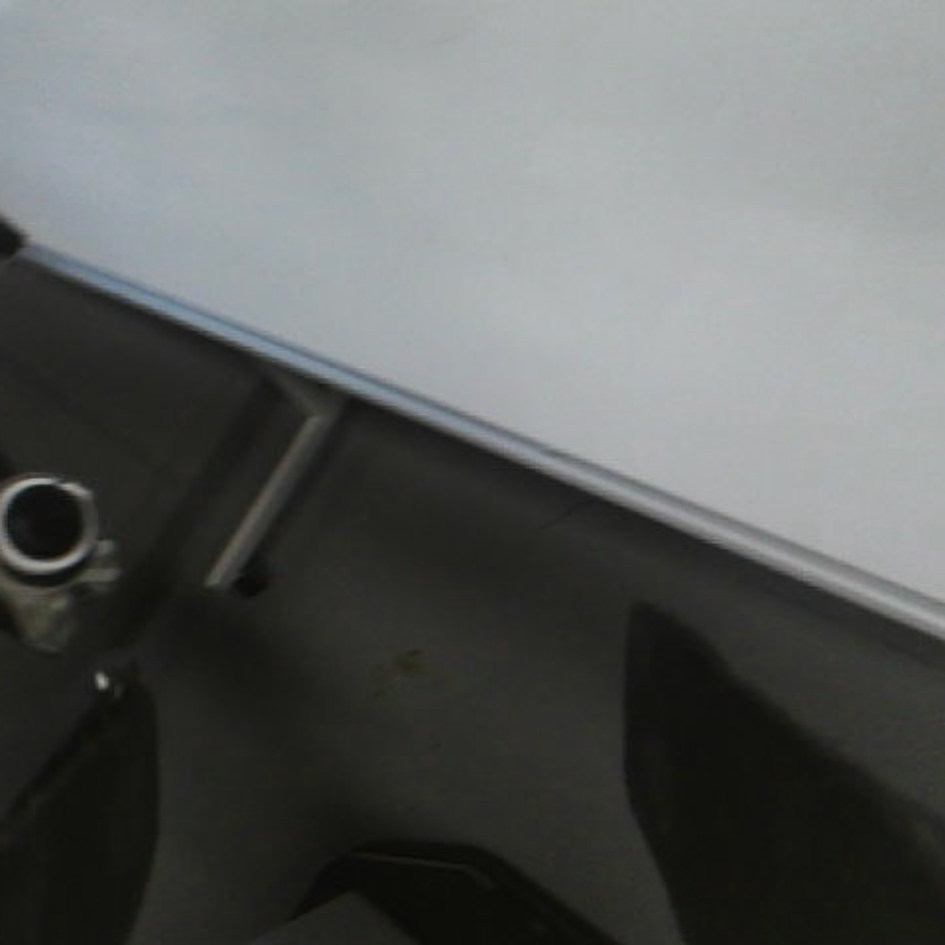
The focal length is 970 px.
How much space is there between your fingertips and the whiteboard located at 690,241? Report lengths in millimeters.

300

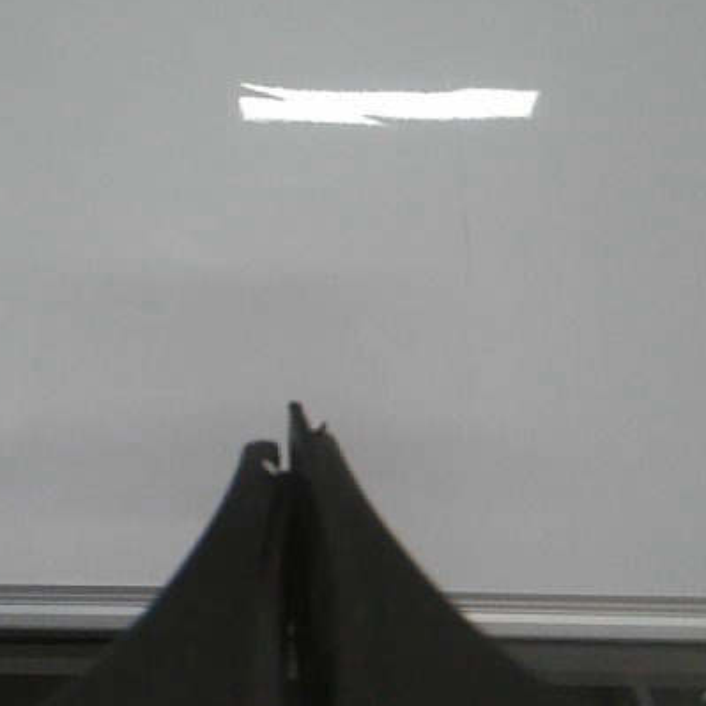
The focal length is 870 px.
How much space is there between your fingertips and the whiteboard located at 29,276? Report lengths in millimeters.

257

